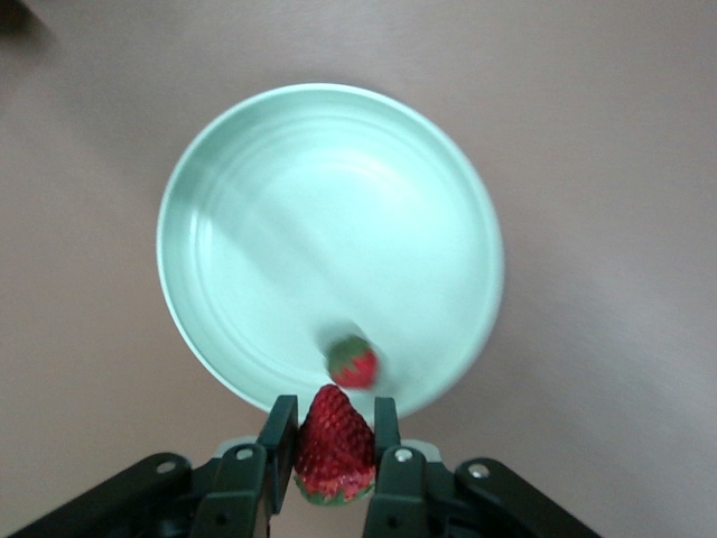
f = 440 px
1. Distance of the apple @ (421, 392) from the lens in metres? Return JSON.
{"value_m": null}
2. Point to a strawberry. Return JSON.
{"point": [332, 460]}
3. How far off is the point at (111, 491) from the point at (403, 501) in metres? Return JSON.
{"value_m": 0.067}
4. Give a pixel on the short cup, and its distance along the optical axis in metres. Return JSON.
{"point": null, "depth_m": null}
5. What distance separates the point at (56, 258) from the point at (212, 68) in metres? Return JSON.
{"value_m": 0.173}
